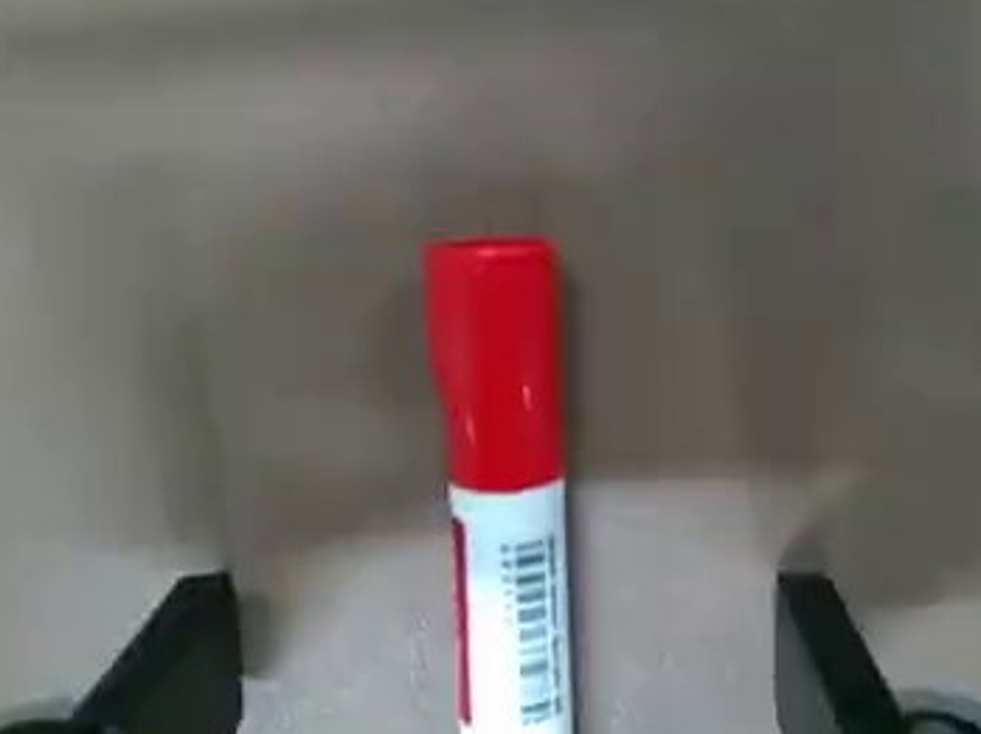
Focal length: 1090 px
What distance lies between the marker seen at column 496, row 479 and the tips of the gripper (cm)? 3.3 centimetres.
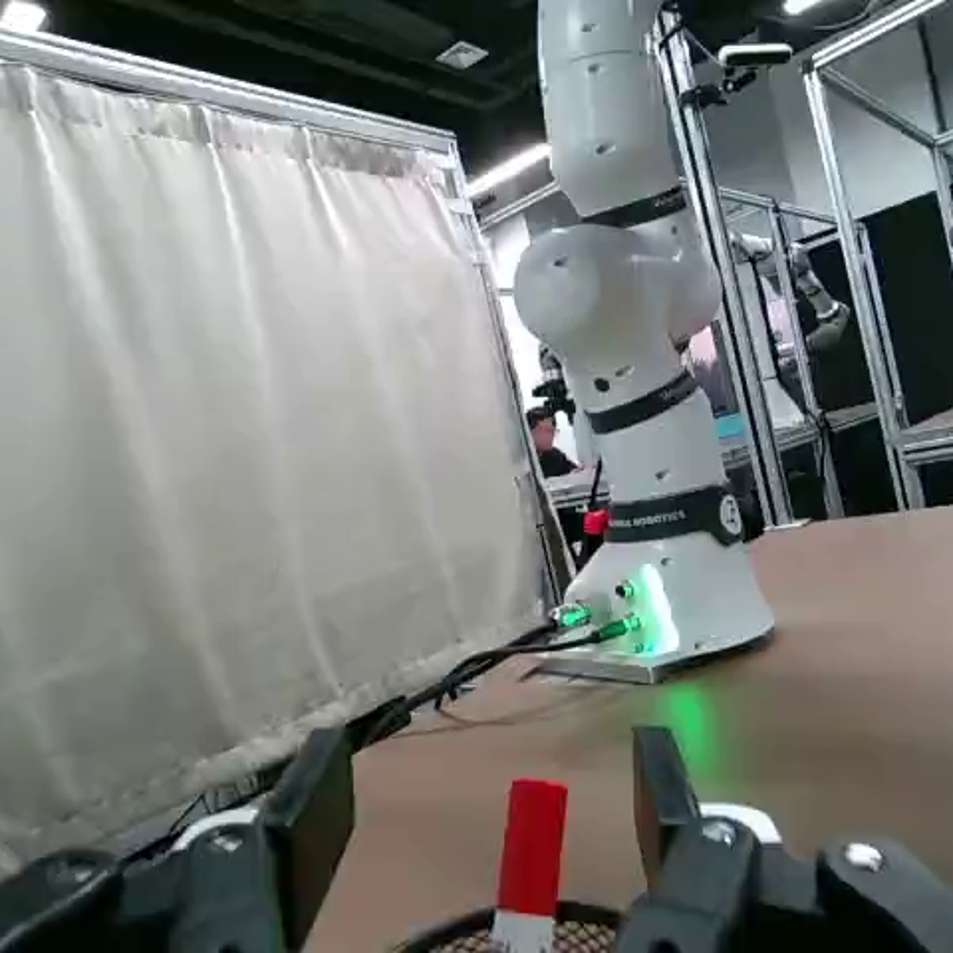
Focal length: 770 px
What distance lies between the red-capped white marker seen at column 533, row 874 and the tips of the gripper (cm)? 4.1 centimetres.
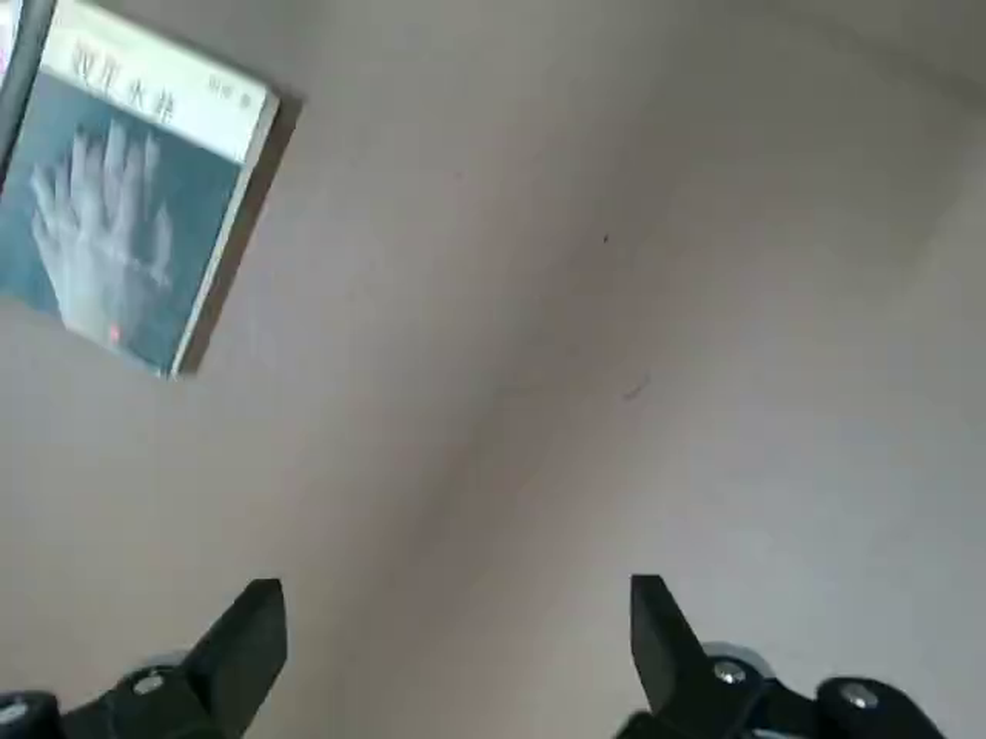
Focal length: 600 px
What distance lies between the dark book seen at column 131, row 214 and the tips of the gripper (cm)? 39.4 centimetres.
